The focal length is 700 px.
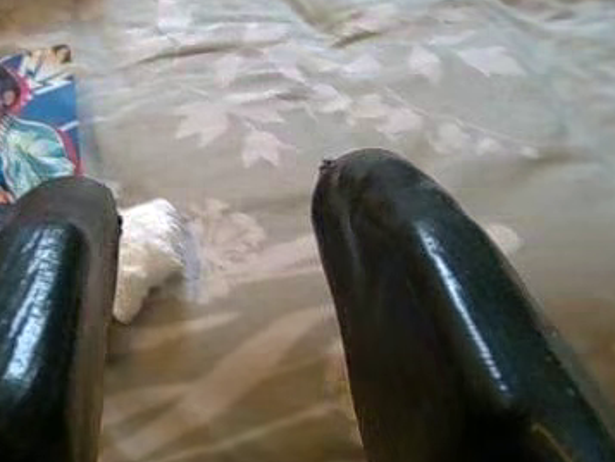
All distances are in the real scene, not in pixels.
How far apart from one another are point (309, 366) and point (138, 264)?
0.284 ft

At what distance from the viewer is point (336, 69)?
0.423 meters

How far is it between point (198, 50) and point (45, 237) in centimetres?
37.2

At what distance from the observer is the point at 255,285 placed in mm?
315

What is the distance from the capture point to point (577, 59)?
45.2 cm

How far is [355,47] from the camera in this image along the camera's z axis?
0.439m

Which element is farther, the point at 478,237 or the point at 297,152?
the point at 297,152

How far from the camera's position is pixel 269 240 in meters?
0.330

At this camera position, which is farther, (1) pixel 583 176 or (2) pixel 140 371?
(1) pixel 583 176

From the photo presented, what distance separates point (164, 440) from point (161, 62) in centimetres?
22.7

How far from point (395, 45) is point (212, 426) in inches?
10.47

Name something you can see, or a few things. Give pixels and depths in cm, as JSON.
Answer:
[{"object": "small white crumpled scrap", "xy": [150, 249], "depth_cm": 29.3}]

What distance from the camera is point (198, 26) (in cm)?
43.8

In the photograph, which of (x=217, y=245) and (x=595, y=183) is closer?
(x=217, y=245)

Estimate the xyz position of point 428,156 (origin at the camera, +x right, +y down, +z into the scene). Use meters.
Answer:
(0.062, -0.039, 0.381)

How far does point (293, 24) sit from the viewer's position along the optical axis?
45.0 centimetres

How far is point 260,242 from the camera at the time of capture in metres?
0.329

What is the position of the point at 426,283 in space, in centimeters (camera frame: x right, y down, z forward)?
(1.1, 0.5, 6.8)
